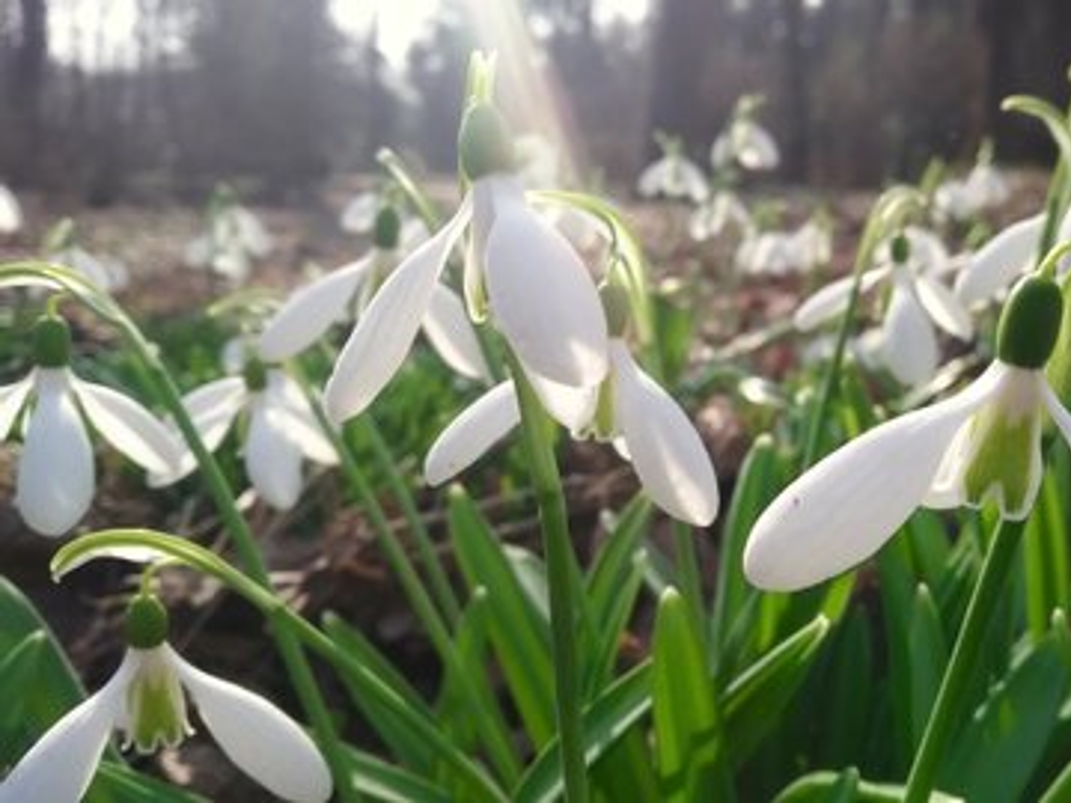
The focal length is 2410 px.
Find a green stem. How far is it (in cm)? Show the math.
Position in the image: (412, 521)
Endpoints: (364, 417), (459, 620)
Size in the image = sqrt((459 - 364)**2 + (620 - 417)**2) = 224 px
Real size ~ 2.6 cm
Distance = focal length * real size / size in the image = 2410 * 2.6 / 224 = 28.0 cm
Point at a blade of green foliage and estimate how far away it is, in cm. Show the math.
Position in the image: (510, 620)
Endpoints: (456, 492), (551, 736)
Size in the image = sqrt((551 - 456)**2 + (736 - 492)**2) = 262 px
Real size ~ 3.0 cm
Distance = focal length * real size / size in the image = 2410 * 3.0 / 262 = 27.6 cm
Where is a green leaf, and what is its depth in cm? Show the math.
Position in the image: (766, 691)
Endpoints: (727, 745), (819, 620)
Size in the image = sqrt((819 - 727)**2 + (745 - 620)**2) = 155 px
Real size ~ 1.6 cm
Distance = focal length * real size / size in the image = 2410 * 1.6 / 155 = 24.9 cm
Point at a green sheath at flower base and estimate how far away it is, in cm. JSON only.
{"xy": [1030, 322], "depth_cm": 17.8}
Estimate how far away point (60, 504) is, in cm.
22.7
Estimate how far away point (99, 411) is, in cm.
24.3
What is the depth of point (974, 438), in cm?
18.3
